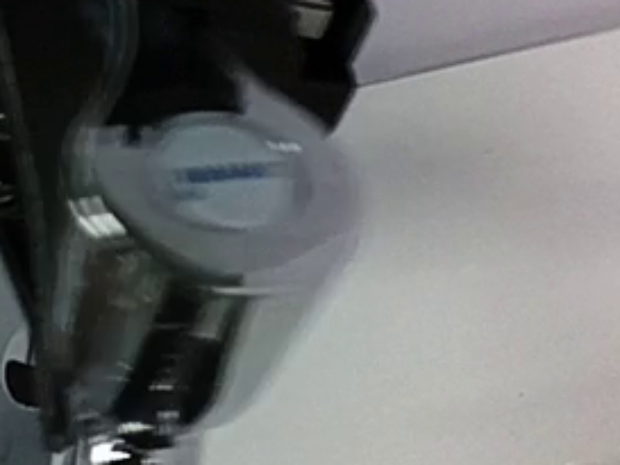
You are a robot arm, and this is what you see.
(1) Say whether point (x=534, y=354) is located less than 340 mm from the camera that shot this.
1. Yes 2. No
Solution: 2
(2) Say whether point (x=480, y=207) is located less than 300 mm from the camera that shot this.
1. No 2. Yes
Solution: 1
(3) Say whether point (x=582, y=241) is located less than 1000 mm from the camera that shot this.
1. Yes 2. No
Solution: 1
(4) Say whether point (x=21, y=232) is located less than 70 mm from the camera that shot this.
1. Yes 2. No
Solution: 2
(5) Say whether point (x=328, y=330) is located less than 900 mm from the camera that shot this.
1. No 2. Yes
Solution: 2
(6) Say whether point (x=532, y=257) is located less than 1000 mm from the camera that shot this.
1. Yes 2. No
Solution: 1
